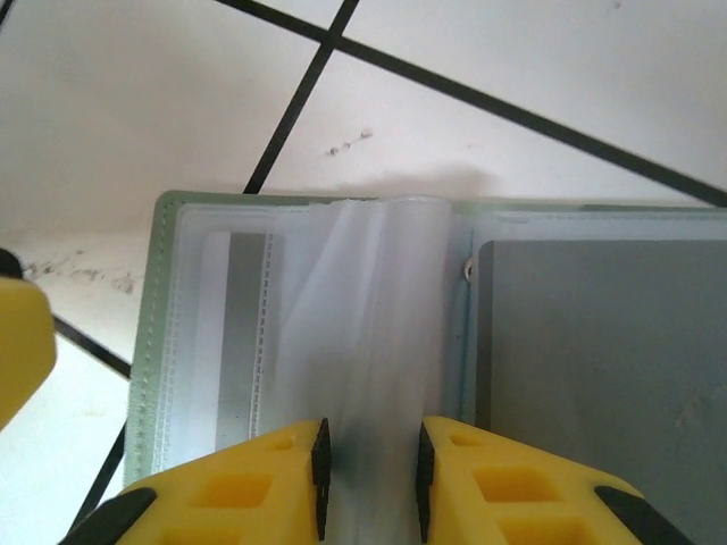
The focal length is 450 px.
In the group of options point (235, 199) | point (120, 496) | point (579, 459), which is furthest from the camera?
point (235, 199)

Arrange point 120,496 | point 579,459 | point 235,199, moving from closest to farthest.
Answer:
point 120,496
point 579,459
point 235,199

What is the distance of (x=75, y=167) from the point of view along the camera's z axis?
12.5cm

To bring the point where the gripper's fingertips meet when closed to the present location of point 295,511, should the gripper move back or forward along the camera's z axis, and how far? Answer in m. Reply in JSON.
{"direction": "back", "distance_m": 0.032}

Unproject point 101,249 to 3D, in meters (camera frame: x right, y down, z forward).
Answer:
(-0.071, -0.008, 0.121)

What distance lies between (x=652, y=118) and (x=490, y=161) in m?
0.036

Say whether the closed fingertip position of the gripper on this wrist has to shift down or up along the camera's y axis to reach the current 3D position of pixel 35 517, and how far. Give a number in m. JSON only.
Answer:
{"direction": "down", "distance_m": 0.029}

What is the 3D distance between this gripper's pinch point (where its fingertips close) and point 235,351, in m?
0.038

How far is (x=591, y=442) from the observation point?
90 mm

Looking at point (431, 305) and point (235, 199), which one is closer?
point (431, 305)

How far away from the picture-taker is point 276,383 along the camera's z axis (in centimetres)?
10.1

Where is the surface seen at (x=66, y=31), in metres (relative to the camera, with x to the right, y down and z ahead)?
(-0.087, -0.072, 0.130)

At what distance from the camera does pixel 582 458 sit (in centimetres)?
9.0

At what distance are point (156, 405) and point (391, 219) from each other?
0.074 m

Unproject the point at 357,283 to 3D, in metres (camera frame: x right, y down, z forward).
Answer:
(-0.001, 0.001, 0.099)

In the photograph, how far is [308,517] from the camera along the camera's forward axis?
0.236 ft

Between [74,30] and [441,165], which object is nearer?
[441,165]

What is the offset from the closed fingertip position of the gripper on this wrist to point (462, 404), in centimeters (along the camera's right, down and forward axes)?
(1.9, -0.8, 0.1)

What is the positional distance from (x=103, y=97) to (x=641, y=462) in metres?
0.160

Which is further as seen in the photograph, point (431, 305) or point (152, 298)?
point (152, 298)

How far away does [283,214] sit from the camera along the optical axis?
4.27 inches

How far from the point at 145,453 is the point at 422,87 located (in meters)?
0.113

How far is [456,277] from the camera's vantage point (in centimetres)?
9.9

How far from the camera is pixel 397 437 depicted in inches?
3.42

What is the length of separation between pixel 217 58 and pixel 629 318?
0.390 ft

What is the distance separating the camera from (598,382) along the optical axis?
0.091 m

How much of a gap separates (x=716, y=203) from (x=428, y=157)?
6.2cm
